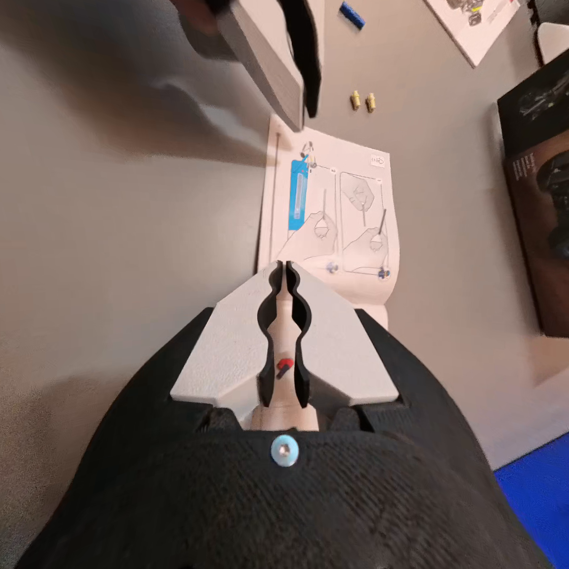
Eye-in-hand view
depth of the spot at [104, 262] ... 13 cm
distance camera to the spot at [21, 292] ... 12 cm
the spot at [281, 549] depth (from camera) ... 4 cm
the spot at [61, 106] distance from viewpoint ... 13 cm
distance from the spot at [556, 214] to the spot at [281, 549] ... 33 cm
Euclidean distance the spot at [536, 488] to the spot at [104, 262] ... 35 cm
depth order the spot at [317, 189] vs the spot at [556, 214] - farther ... the spot at [556, 214]
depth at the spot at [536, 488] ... 19 cm
